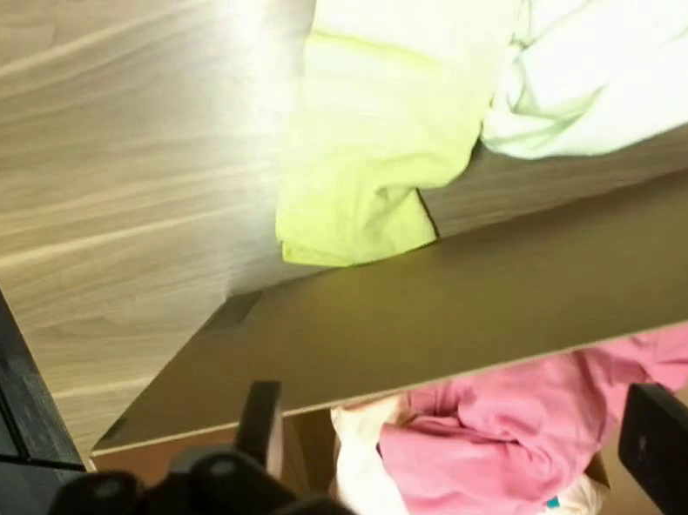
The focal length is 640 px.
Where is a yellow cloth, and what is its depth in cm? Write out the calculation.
Position in the image: (402, 55)
Endpoints: (294, 108), (472, 145)
Apparent span = sqrt((472 - 294)**2 + (145 - 108)**2) = 182 px
Actual span ~ 15.5 cm
Distance from the camera = focal length * actual span / apparent span = 640 * 15.5 / 182 = 54.5 cm
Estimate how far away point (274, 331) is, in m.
0.505
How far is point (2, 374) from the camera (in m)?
1.698
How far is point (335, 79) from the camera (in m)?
0.531
